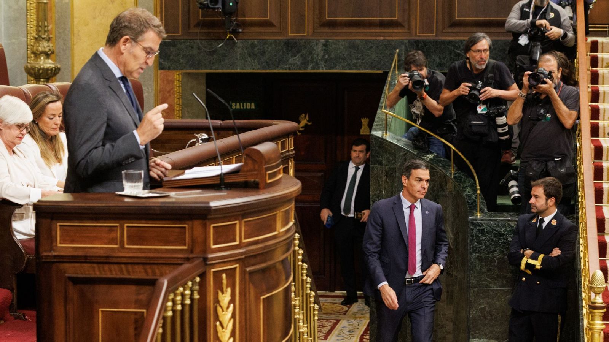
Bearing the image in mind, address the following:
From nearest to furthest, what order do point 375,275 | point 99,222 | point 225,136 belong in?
1. point 99,222
2. point 375,275
3. point 225,136

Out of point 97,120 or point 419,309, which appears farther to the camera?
point 419,309

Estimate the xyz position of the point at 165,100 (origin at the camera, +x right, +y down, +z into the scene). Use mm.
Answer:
(-1519, -773, 8594)

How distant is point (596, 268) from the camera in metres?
4.49

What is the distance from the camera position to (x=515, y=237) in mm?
5250

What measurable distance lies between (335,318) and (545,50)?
343 cm

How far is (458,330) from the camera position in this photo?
6.34m

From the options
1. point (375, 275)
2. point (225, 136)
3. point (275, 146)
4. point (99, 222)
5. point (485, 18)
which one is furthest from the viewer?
point (485, 18)

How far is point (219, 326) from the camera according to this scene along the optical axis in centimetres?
245

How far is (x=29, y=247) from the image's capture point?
11.7 ft

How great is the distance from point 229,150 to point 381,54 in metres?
4.38

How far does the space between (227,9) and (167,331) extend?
5923 millimetres

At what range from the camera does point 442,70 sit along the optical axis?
26.2ft

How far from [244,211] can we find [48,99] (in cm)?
212

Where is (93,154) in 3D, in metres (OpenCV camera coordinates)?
(-0.69, -0.06, 2.58)

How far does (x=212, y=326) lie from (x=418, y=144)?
14.6 ft

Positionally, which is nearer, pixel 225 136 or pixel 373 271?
pixel 373 271

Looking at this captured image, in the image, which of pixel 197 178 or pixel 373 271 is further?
pixel 373 271

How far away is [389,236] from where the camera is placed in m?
5.45

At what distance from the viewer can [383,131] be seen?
6938 mm

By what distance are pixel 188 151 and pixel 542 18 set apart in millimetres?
4104

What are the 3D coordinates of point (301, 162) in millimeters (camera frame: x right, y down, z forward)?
(-35, -109, 9586)

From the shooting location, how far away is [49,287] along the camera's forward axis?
7.80ft
